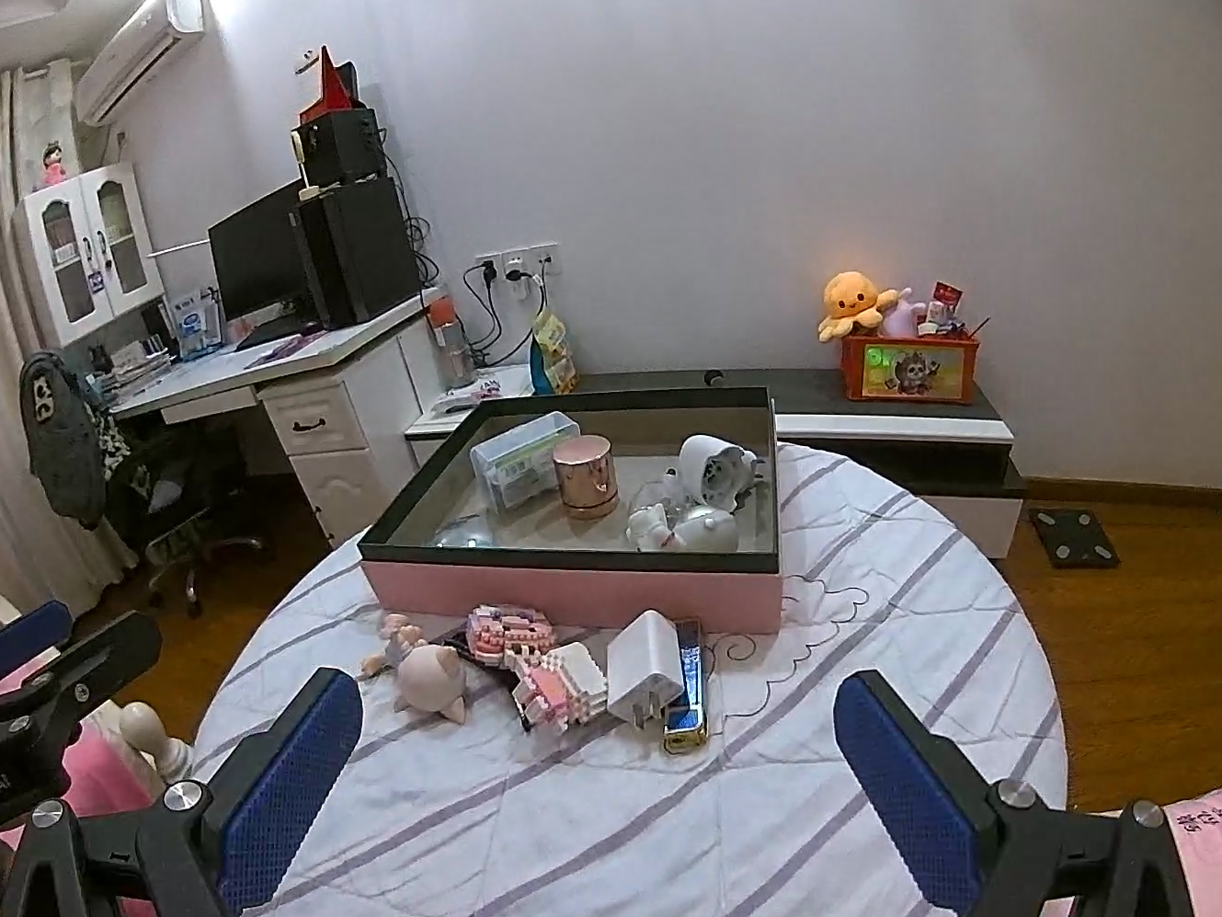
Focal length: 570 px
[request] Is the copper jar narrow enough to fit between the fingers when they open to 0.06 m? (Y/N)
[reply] Y
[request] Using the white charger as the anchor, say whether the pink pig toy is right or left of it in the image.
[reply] left
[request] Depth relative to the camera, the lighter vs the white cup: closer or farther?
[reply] closer
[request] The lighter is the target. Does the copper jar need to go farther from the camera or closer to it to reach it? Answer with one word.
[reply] closer
